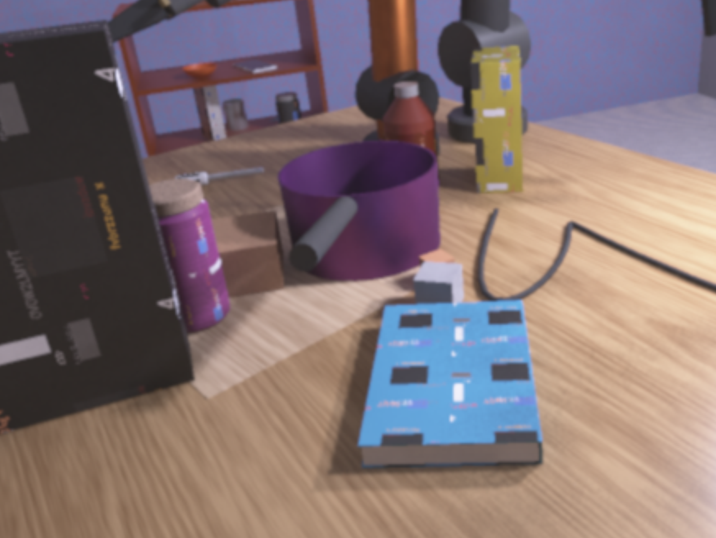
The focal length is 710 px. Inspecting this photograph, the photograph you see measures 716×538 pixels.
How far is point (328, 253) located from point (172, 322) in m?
0.189

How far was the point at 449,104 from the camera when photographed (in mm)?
1289

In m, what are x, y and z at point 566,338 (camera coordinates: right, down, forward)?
(0.176, 0.059, 0.593)

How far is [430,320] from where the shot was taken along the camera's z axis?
0.609 metres

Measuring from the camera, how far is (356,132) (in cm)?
119.4

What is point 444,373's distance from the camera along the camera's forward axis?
541 millimetres

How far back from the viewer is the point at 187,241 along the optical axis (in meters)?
0.633

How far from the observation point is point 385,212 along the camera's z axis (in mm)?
692

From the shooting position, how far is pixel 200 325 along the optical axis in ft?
2.196

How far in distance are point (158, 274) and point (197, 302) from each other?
10.1cm

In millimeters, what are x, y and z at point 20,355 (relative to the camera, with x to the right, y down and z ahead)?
(-250, 63, 558)

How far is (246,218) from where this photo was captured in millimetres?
771

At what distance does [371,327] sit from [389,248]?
9.8 centimetres

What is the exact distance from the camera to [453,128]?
1086 mm

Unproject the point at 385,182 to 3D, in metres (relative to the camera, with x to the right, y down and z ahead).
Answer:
(0.033, -0.103, 0.843)

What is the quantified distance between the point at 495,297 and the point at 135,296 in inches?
12.26
